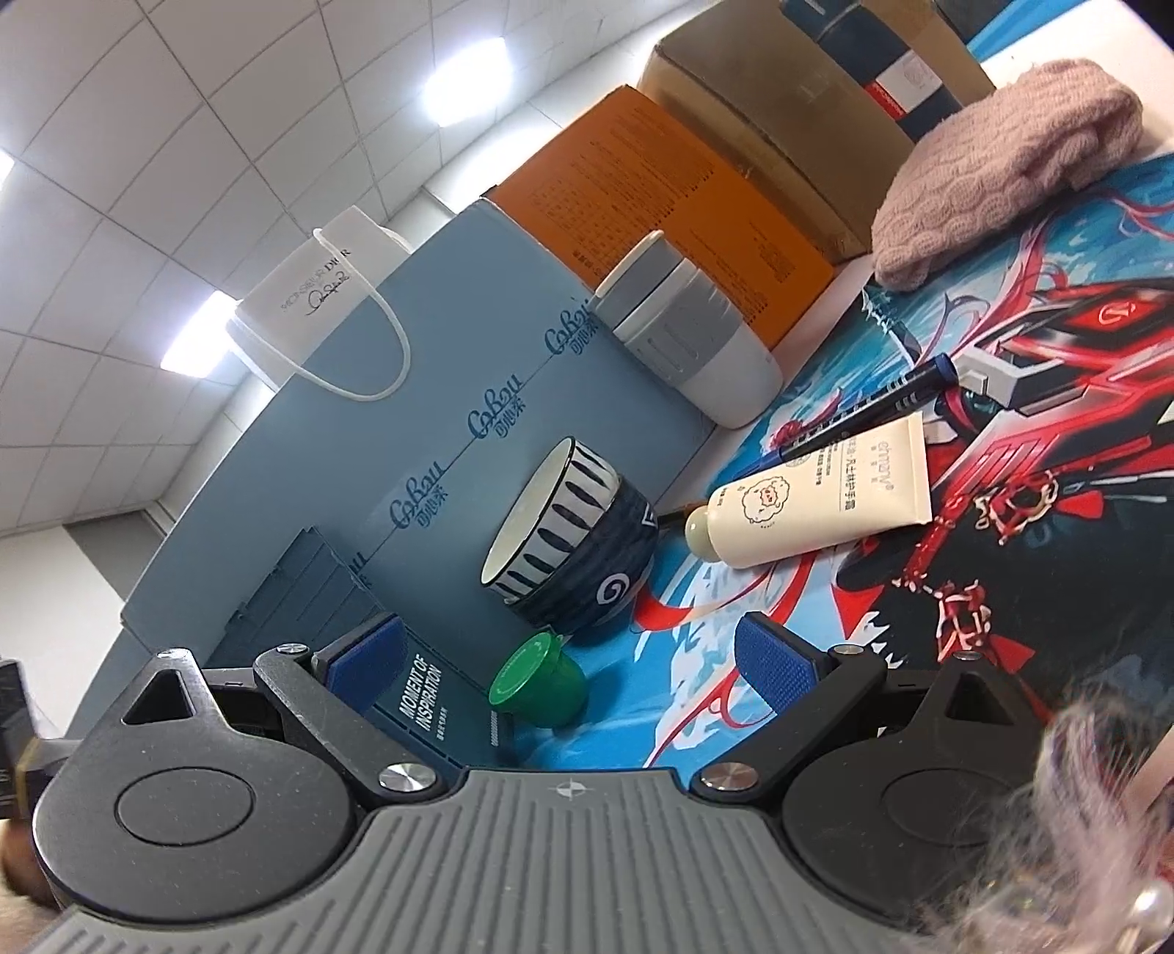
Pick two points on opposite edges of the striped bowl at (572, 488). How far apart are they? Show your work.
Real size ≈ 10.1 cm
Edge pixels: (493, 589), (597, 455)
Size in pixels = √((597 − 493)² + (589 − 455)²) = 170 px
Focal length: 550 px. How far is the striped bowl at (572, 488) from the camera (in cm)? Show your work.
Depth = focal length × real size / size in pixels = 550 × 10.1 / 170 = 32.7 cm
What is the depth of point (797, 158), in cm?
39.7
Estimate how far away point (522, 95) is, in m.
3.62
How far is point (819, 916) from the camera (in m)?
0.03
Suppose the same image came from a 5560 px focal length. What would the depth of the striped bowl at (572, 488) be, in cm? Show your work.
Depth = focal length × real size / size in pixels = 5560 × 10.1 / 170 = 330.3 cm
